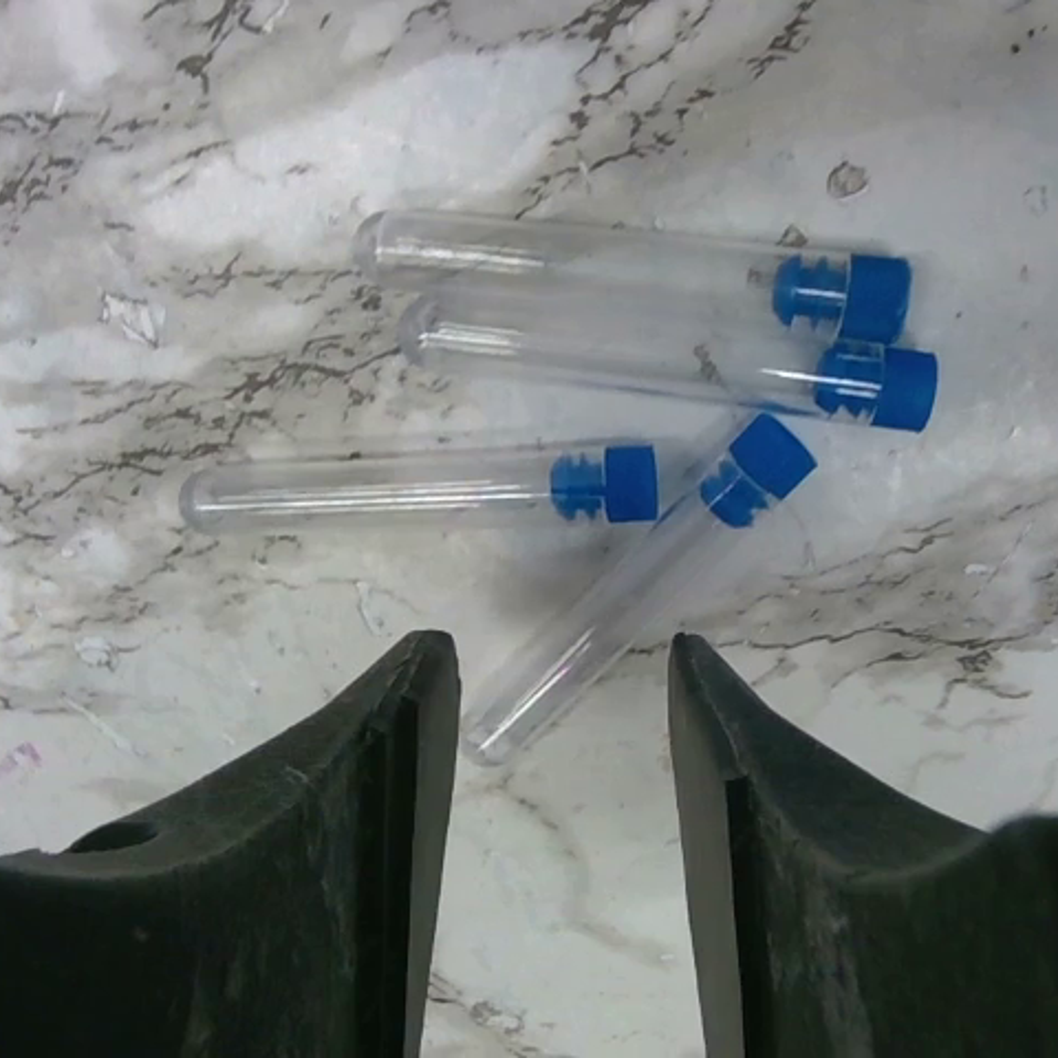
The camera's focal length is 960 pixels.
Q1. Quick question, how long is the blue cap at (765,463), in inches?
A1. 0.7

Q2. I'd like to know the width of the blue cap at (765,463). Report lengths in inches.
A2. 0.5

